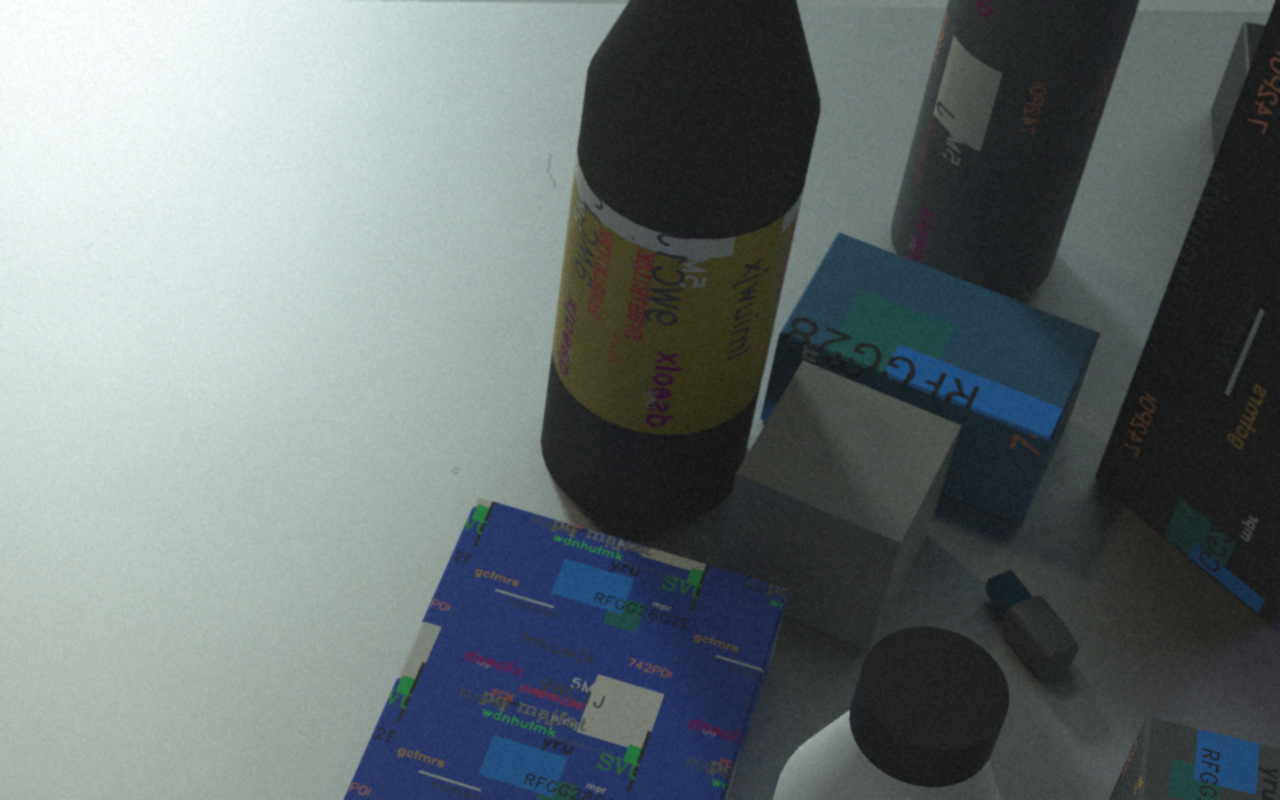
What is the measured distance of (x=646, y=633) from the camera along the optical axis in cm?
65.8

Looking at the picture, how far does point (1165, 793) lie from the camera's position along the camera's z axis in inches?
18.21

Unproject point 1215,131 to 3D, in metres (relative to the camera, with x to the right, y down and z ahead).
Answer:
(0.195, -0.091, 0.864)

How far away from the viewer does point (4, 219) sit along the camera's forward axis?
2.554 feet

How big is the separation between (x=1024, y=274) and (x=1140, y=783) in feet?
1.132

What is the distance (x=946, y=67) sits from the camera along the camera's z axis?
747 mm

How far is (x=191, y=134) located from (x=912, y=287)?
238 mm

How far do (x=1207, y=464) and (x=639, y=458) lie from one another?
6.32 inches

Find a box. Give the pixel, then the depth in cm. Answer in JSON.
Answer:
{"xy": [944, 363], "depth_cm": 72.9}

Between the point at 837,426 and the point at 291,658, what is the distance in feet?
0.526

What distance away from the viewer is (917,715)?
1.639ft

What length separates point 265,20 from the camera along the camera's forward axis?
85.4 cm

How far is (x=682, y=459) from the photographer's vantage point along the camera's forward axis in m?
0.706

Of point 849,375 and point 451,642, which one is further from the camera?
point 849,375

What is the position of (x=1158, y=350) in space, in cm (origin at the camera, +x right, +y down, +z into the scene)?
(14.5, -1.4, 71.0)

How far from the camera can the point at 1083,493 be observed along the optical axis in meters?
0.753

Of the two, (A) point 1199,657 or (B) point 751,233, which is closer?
(B) point 751,233

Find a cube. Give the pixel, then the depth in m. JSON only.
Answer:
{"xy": [837, 500], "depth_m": 0.677}

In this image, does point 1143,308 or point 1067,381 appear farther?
point 1143,308
